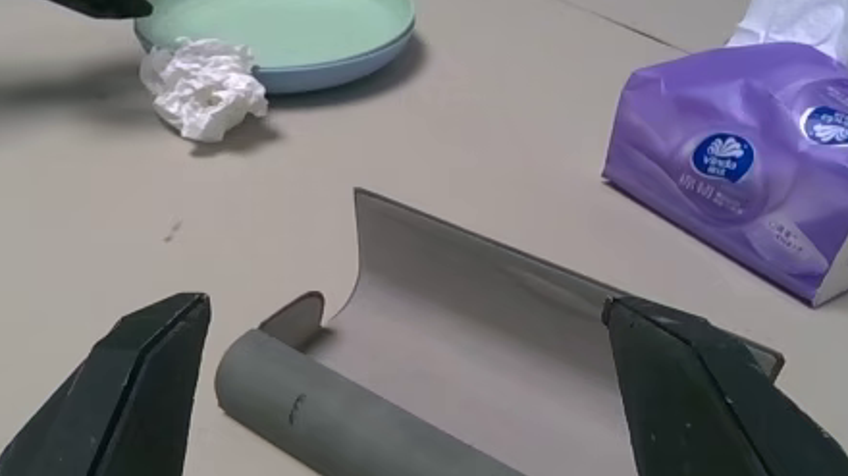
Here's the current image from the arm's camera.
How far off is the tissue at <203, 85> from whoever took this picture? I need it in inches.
16.0 inches
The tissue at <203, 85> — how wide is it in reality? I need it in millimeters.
57 millimeters
